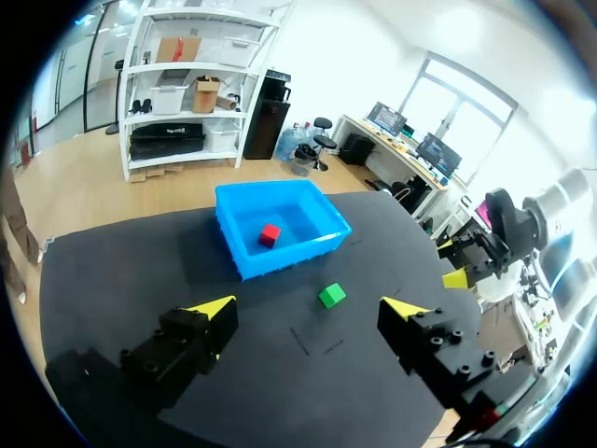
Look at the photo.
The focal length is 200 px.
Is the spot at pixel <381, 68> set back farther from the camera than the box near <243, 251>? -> Yes.
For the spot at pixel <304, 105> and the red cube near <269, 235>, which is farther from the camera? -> The spot at pixel <304, 105>.
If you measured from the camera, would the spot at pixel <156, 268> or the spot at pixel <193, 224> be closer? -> The spot at pixel <156, 268>.
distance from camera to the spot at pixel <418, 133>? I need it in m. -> Approx. 2.75 m.
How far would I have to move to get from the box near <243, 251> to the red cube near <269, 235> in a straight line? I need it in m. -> Approx. 0.09 m.
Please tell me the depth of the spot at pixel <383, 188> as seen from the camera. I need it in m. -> Approx. 1.90 m.
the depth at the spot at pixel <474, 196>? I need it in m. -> Approx. 2.15 m.
